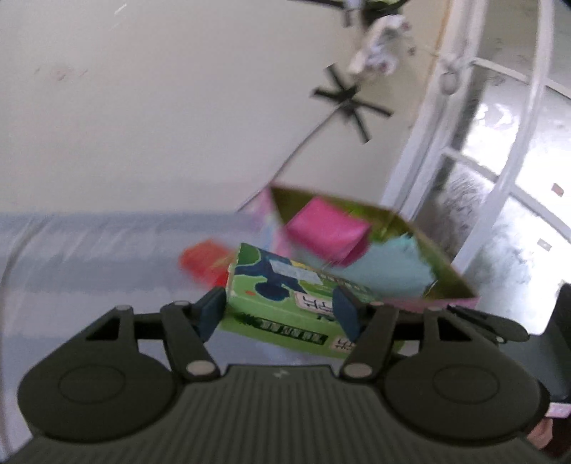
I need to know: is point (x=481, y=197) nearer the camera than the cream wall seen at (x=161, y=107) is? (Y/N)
N.

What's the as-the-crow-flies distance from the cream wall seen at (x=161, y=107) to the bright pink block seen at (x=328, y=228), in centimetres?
28.1cm.

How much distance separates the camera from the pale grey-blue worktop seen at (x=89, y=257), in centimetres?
26.4cm.

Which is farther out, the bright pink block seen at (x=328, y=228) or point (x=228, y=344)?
The bright pink block seen at (x=328, y=228).

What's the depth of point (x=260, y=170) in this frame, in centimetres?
44.8cm.

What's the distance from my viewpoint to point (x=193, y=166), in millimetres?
383mm.

